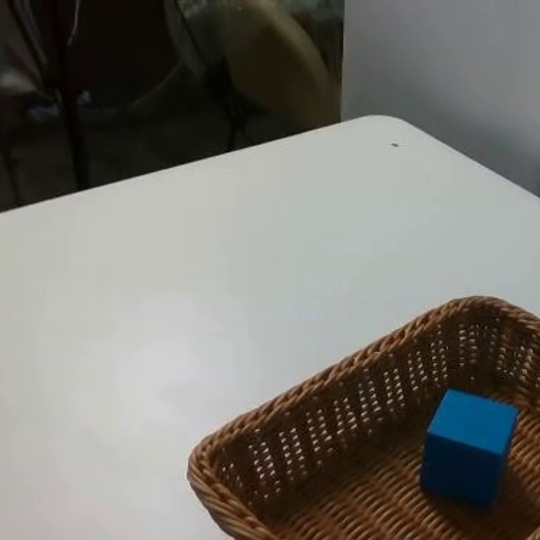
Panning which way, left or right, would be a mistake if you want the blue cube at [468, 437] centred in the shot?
Left.

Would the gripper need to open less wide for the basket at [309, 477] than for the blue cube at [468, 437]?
No.

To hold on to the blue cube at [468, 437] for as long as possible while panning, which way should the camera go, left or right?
Right.

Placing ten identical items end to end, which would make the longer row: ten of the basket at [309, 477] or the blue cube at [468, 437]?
The basket.

